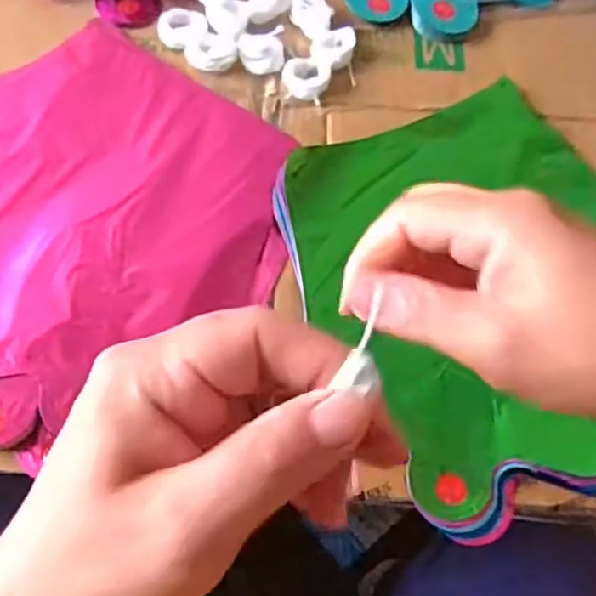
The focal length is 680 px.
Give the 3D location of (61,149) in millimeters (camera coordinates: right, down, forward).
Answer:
(-146, -89, 407)

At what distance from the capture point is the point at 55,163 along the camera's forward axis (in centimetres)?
40.2

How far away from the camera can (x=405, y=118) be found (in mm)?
454

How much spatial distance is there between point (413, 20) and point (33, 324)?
12.86 inches

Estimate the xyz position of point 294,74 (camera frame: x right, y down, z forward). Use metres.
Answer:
(-0.006, -0.141, 0.447)

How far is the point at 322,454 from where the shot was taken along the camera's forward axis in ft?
0.553

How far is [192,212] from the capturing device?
1.319 ft

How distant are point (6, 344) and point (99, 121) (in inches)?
6.19

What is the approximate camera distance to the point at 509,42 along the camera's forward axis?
495mm

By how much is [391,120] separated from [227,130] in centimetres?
10.6

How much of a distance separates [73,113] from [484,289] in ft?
0.963

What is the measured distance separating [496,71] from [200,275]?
25.0 cm

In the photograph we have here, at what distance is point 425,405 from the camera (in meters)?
0.366

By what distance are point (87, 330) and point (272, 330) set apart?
209mm

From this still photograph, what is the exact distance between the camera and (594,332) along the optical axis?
0.697 feet

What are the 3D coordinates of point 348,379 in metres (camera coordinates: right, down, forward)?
(0.012, 0.022, 0.174)

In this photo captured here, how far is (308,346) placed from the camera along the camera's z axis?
0.589 feet

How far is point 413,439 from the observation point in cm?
36.2
